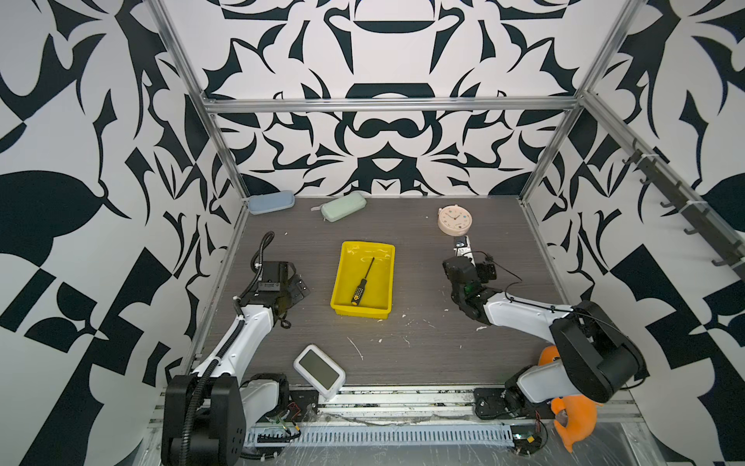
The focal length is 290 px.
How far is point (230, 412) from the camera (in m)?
0.413
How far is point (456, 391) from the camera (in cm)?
78.3
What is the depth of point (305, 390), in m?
0.772
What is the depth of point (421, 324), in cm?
89.3
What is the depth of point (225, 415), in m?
0.433
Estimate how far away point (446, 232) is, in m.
1.105
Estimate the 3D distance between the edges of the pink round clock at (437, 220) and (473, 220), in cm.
13.9
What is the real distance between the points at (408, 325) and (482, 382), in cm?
24.4
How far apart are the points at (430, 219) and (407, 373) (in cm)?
57.6
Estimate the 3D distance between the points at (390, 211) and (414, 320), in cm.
45.5
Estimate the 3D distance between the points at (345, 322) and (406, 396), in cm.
26.5
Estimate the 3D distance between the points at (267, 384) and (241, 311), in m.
0.181
